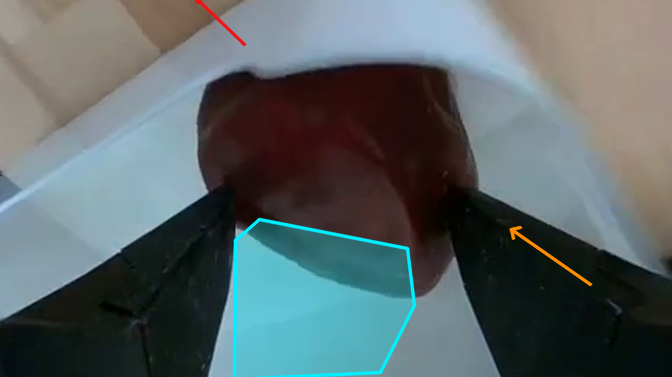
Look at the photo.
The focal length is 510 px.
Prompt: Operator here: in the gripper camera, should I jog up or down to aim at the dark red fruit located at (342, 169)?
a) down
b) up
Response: b

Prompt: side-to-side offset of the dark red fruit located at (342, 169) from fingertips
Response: left by 0.004 m

